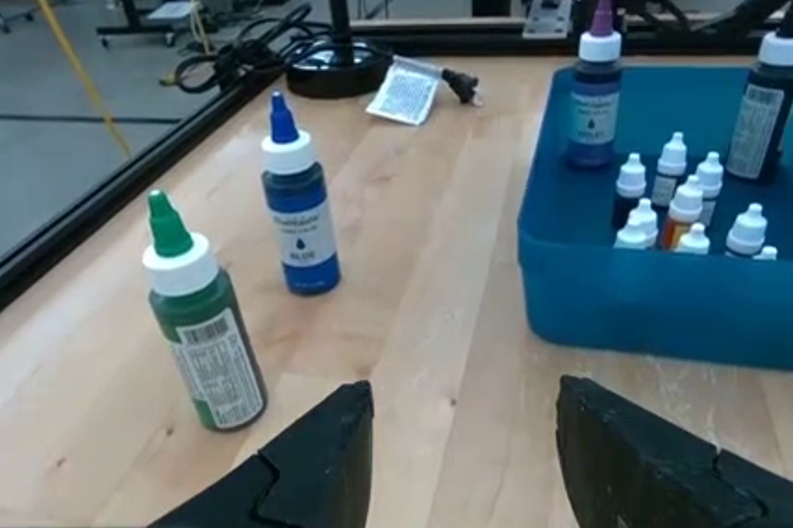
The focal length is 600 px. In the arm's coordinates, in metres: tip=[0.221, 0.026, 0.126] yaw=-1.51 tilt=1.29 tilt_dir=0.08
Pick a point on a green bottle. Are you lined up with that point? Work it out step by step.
Green bottle: at (199, 328)
Going straight down, the gripper lands: below the image
Error right in the image ≈ -0.102 m
Error up in the image ≈ 0.117 m
Image right, in the arm's axes = (cos(yaw), sin(yaw)) = (cos(-1.51), sin(-1.51)) = (0.061, -0.998)
Image up, in the arm's axes = (-sin(yaw), cos(yaw)) = (0.998, 0.061)
Move = error right * image right + error up * image up = -0.102 * (0.061, -0.998) + 0.117 * (0.998, 0.061) = (0.111, 0.109) m
Goal = tip + move = (0.221, 0.026) + (0.111, 0.109) = (0.332, 0.135) m
Distance to move = sqrt(0.111^2 + 0.109^2) = 0.156 m
Lined up (within 0.02 m)? 0.156 >= 0.02, so no
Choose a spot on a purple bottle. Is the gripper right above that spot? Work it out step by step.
Purple bottle: at (601, 88)
Going straight down, the gripper lands: below the image
Error right in the image ≈ 0.129 m
Error up in the image ≈ 0.363 m
Image right, in the arm's axes = (cos(yaw), sin(yaw)) = (cos(-1.51), sin(-1.51)) = (0.061, -0.998)
Image up, in the arm's axes = (-sin(yaw), cos(yaw)) = (0.998, 0.061)
Move = error right * image right + error up * image up = 0.129 * (0.061, -0.998) + 0.363 * (0.998, 0.061) = (0.370, -0.107) m
Goal = tip + move = (0.221, 0.026) + (0.370, -0.107) = (0.591, -0.081) m
Distance to move = sqrt(0.370^2 + (-0.107)^2) = 0.385 m
Lined up (within 0.02 m)? 0.385 >= 0.02, so no
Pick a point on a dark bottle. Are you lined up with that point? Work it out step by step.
Dark bottle: at (764, 106)
Going straight down, the gripper lands: below the image
Error right in the image ≈ 0.236 m
Error up in the image ≈ 0.334 m
Image right, in the arm's axes = (cos(yaw), sin(yaw)) = (cos(-1.51), sin(-1.51)) = (0.061, -0.998)
Image up, in the arm's axes = (-sin(yaw), cos(yaw)) = (0.998, 0.061)
Move = error right * image right + error up * image up = 0.236 * (0.061, -0.998) + 0.334 * (0.998, 0.061) = (0.348, -0.215) m
Goal = tip + move = (0.221, 0.026) + (0.348, -0.215) = (0.569, -0.189) m
Distance to move = sqrt(0.348^2 + (-0.215)^2) = 0.409 m
Lined up (within 0.02 m)? 0.409 >= 0.02, so no
